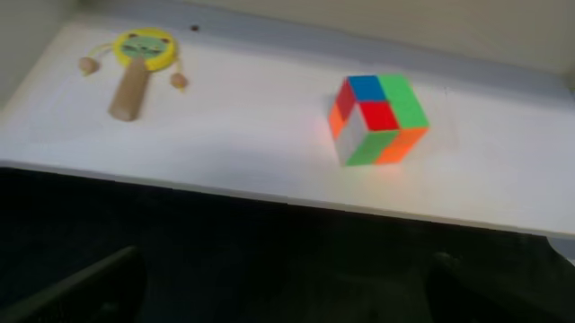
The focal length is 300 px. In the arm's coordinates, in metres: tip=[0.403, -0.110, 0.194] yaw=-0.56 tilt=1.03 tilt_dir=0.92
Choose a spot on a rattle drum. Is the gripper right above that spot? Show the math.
Rattle drum: at (135, 66)
Where the gripper would land: (254, 303)
Error right in the picture ≈ -0.117 m
Error up in the picture ≈ 0.163 m
Picture right, in the arm's axes = (cos(yaw), sin(yaw)) = (cos(-0.56), sin(-0.56)) = (0.847, -0.531)
Picture up, in the arm's axes = (-sin(yaw), cos(yaw)) = (0.531, 0.847)
Move = error right × picture right + error up × picture up = -0.117 × (0.847, -0.531) + 0.163 × (0.531, 0.847) = (-0.013, 0.200) m
Goal = tip + move = (0.403, -0.110) + (-0.013, 0.200) = (0.390, 0.090) m
Length of the move = √((-0.013)² + 0.200²) = 0.200 m
Lined up (within 0.02 m)? 0.200 ≥ 0.02, so no
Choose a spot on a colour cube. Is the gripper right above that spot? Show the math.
Colour cube: at (377, 121)
Where the gripper would land: (254, 303)
Error right in the picture ≈ 0.066 m
Error up in the picture ≈ 0.103 m
Picture right, in the arm's axes = (cos(yaw), sin(yaw)) = (cos(-0.56), sin(-0.56)) = (0.847, -0.531)
Picture up, in the arm's axes = (-sin(yaw), cos(yaw)) = (0.531, 0.847)
Move = error right × picture right + error up × picture up = 0.066 × (0.847, -0.531) + 0.103 × (0.531, 0.847) = (0.111, 0.052) m
Goal = tip + move = (0.403, -0.110) + (0.111, 0.052) = (0.514, -0.058) m
Length of the move = √(0.111² + 0.052²) = 0.123 m
Lined up (within 0.02 m)? 0.123 ≥ 0.02, so no
